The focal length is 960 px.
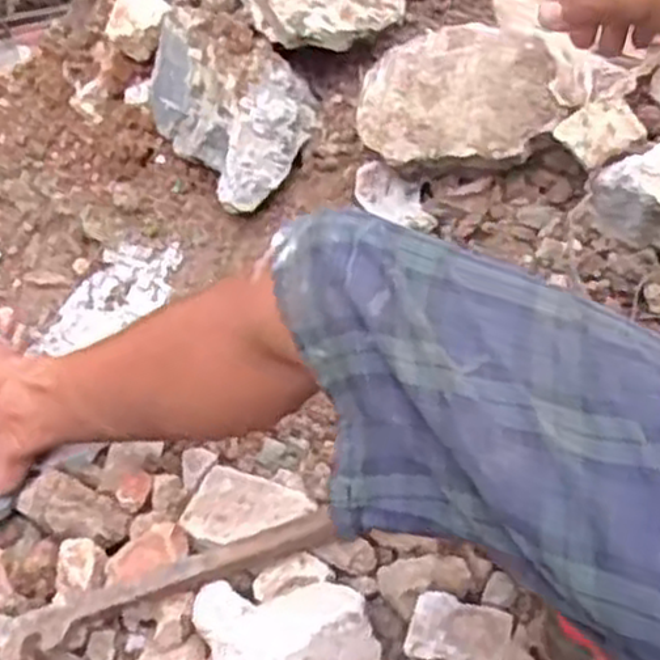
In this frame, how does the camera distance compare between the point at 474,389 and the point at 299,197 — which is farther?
the point at 299,197

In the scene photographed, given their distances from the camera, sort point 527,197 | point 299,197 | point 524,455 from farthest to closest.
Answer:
point 299,197 > point 527,197 > point 524,455

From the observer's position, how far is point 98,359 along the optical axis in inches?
32.19

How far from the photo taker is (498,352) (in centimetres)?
56.2

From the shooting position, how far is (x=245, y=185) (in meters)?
0.978

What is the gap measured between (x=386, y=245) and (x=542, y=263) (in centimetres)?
31.2

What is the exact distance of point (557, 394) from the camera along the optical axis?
0.540 m

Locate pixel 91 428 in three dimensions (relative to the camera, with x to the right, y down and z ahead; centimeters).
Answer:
(-19.2, 7.7, 83.4)

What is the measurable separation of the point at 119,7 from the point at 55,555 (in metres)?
0.641

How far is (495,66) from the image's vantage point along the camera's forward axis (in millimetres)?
886

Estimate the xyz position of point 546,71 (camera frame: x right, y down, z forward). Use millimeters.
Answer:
(204, -244, 866)

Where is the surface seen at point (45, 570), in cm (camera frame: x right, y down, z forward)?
(-23.2, 19.5, 87.0)

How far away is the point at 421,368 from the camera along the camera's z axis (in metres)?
0.564

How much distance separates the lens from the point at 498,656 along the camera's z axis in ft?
2.348

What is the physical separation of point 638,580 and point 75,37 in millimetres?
997

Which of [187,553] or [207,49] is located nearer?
[187,553]

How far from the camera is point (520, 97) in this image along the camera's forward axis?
34.34 inches

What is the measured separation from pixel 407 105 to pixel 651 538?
0.529 metres

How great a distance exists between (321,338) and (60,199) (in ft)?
1.943

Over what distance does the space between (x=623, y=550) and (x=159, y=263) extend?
68.9 centimetres

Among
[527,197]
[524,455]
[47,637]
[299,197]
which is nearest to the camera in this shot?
[524,455]

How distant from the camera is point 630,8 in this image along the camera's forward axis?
1.662ft

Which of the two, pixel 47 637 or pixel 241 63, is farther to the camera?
pixel 241 63
